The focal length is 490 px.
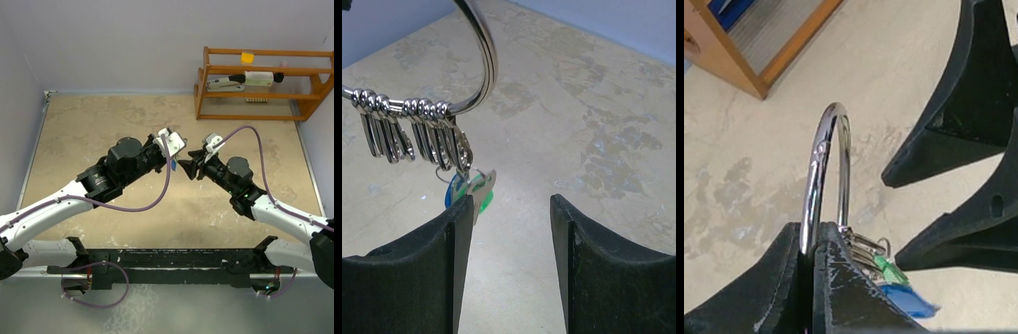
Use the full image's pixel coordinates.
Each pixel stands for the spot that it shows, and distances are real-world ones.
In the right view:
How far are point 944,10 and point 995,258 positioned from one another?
0.405 m

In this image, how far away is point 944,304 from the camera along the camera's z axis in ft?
1.357

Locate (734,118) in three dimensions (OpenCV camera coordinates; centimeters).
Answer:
(-14.2, -5.8, 58.5)

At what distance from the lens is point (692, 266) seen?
0.510 metres

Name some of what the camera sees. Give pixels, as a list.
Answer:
- keyring (830, 161)

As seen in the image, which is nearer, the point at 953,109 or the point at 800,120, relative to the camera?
the point at 953,109

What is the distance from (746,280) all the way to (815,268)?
0.016 m

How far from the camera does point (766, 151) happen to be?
1.790 feet

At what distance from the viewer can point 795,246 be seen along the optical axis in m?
0.121

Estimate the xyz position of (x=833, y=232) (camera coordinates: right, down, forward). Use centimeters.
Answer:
(-0.5, 1.8, 13.4)

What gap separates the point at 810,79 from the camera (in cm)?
57.5

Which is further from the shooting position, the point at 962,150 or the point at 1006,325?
the point at 1006,325

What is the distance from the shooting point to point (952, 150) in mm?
242

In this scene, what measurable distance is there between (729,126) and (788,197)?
0.440ft

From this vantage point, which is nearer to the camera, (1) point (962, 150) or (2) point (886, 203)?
(1) point (962, 150)

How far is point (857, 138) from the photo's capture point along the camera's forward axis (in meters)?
0.515

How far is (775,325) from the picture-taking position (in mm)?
74

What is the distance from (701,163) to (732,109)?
0.077 m
